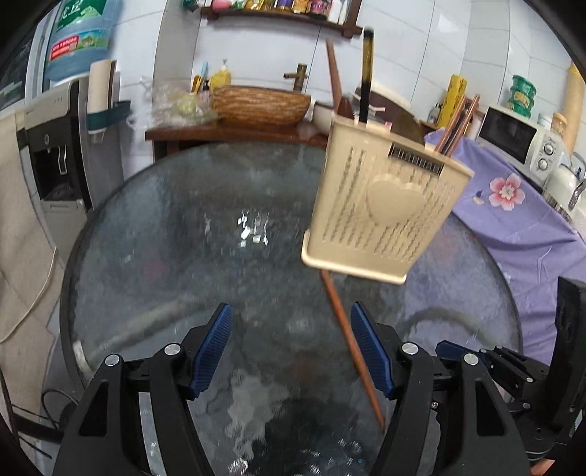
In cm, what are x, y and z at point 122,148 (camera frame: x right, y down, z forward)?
(-69.4, -39.8, 65.3)

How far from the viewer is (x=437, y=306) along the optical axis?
236 millimetres

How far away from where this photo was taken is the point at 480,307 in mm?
245

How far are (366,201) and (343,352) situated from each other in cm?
13.5

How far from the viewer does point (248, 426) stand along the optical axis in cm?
11.9

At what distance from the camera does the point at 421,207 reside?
182 millimetres

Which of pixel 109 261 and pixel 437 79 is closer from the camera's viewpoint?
pixel 109 261

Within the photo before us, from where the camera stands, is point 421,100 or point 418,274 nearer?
point 418,274

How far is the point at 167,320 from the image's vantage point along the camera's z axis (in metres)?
0.168

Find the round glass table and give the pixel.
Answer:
(154,226)

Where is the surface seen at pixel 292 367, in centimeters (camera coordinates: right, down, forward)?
(0.0, 9.7, 16.1)

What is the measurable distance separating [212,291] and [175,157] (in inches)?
14.82

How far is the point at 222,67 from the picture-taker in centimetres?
77.3

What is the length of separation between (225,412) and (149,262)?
0.170 meters

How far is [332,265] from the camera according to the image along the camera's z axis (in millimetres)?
247

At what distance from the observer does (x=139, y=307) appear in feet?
0.552

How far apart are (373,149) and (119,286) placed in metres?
0.268

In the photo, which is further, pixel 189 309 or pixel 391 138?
pixel 189 309
